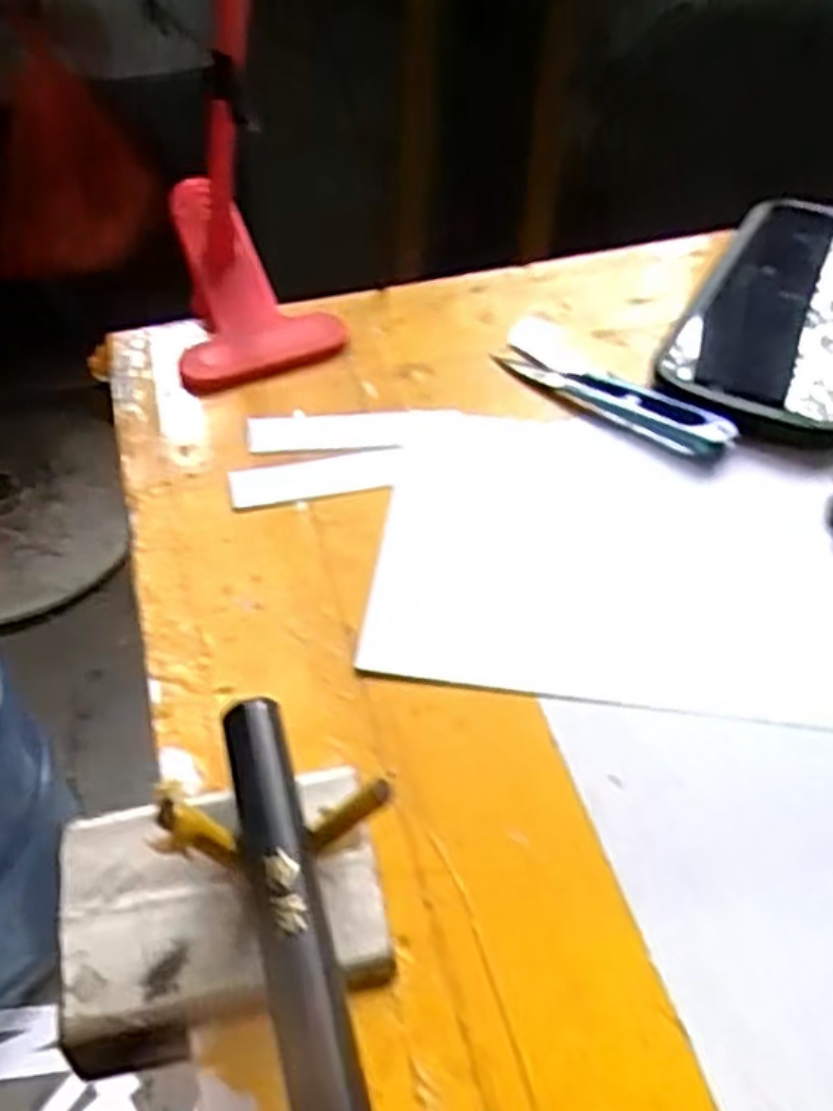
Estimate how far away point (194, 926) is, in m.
0.220
